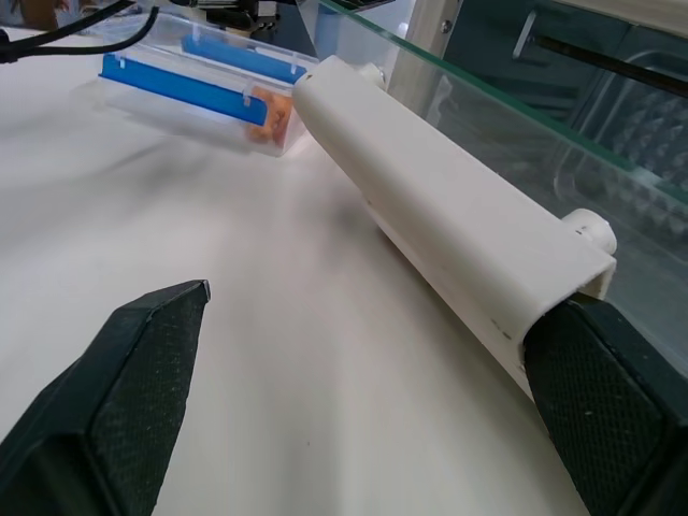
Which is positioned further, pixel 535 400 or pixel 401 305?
pixel 401 305

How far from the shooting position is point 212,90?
33.5 centimetres

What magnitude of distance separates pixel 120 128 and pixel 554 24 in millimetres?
345

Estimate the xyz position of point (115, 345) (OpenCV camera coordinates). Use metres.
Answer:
(-0.035, 0.014, 0.066)

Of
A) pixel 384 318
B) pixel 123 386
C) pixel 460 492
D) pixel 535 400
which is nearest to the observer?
pixel 123 386

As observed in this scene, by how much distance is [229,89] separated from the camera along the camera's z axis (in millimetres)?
336

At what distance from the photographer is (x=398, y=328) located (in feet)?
0.773

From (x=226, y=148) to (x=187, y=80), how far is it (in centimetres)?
6.3

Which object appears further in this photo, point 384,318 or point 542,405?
point 384,318

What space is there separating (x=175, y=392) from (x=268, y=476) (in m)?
0.095

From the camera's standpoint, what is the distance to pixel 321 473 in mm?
162

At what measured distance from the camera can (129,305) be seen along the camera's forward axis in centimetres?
7.5

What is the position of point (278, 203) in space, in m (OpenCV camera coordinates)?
(-0.044, -0.040, 0.320)

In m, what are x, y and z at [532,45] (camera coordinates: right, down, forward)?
(0.138, -0.150, 0.297)

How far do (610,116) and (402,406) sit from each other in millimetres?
349

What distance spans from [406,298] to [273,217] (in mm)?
112

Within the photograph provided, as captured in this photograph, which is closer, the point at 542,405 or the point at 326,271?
the point at 542,405

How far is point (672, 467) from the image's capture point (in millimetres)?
56

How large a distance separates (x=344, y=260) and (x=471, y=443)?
0.133m

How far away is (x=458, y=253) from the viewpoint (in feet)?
0.318

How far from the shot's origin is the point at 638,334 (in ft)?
0.223

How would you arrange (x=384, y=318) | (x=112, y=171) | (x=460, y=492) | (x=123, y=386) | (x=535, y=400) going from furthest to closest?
1. (x=112, y=171)
2. (x=384, y=318)
3. (x=460, y=492)
4. (x=535, y=400)
5. (x=123, y=386)

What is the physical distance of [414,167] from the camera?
115mm
